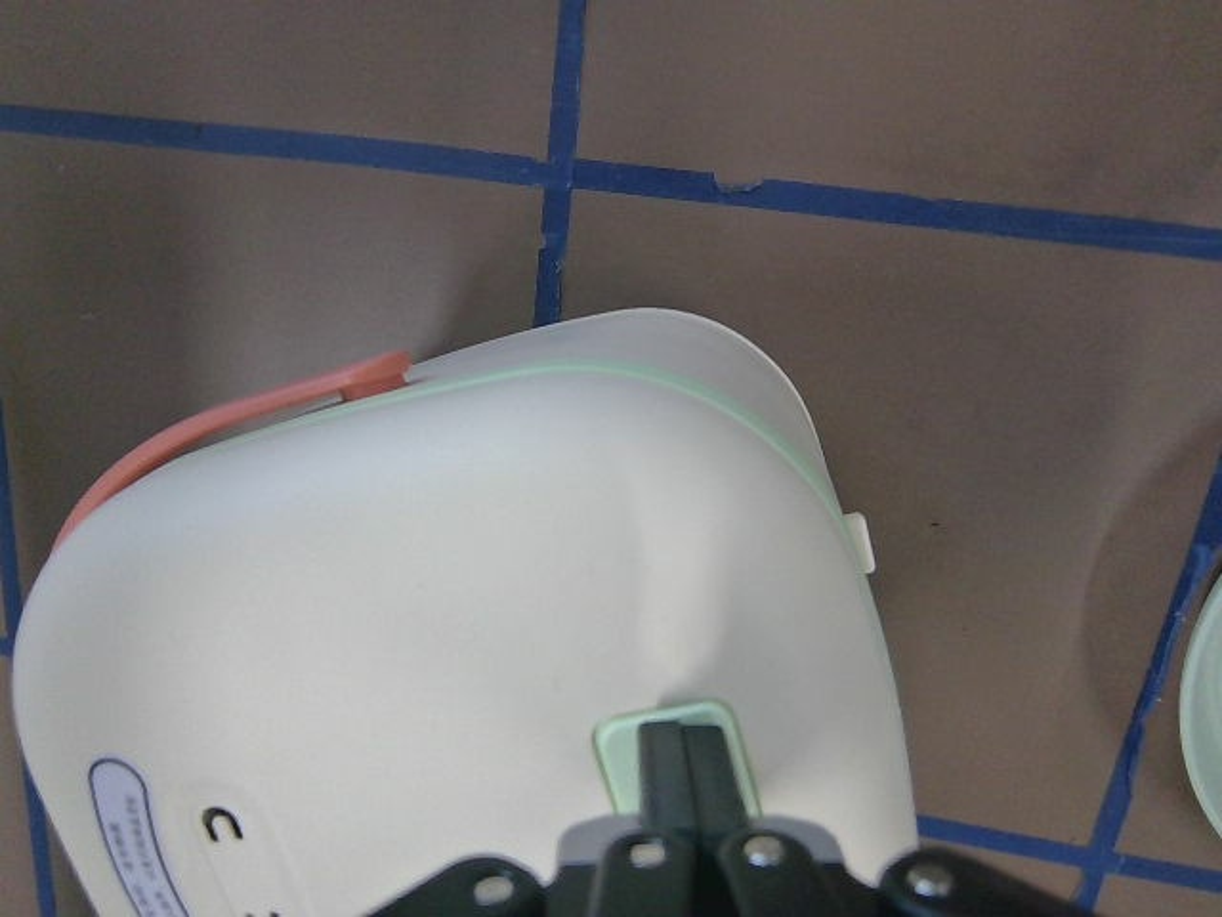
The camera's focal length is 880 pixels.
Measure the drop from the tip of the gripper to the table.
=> 18.2 cm
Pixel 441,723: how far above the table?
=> 18.4 cm
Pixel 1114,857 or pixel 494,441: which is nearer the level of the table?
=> Pixel 1114,857
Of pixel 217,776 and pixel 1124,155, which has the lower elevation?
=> Pixel 1124,155
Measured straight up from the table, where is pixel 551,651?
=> 18.2 cm
